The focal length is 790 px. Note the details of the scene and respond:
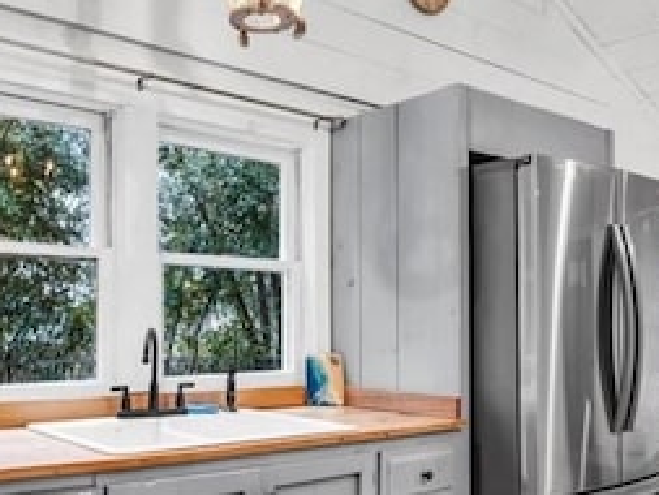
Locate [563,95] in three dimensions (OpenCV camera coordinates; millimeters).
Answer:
(1182, -776, 4520)

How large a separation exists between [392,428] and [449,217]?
766 millimetres

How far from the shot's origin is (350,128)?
3206 millimetres

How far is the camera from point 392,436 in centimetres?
243

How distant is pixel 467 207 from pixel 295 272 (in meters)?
0.73

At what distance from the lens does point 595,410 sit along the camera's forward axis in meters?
2.78

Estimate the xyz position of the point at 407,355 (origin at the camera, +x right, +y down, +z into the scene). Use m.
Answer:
(0.26, 0.39, 2.89)

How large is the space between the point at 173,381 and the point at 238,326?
1.30 feet

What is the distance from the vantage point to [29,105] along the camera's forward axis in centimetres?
244

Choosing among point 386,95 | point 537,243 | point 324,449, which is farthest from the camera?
point 386,95

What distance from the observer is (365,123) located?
10.3 feet

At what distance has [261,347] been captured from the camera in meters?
3.07

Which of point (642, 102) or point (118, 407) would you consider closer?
point (118, 407)

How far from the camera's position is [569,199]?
2767 mm

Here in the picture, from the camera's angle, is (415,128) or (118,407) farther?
(415,128)

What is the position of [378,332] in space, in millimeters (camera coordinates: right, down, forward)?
(168, 321, 3009)

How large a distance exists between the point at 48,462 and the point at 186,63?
1.60 m

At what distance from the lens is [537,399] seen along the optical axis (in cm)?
263

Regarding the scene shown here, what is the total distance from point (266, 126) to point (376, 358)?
0.96 meters

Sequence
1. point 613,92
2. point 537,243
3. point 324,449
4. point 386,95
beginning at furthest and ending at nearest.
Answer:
point 613,92, point 386,95, point 537,243, point 324,449

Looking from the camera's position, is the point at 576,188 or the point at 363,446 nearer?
the point at 363,446

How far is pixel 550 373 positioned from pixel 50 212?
1.68 m

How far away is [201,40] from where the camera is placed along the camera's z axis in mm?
2812
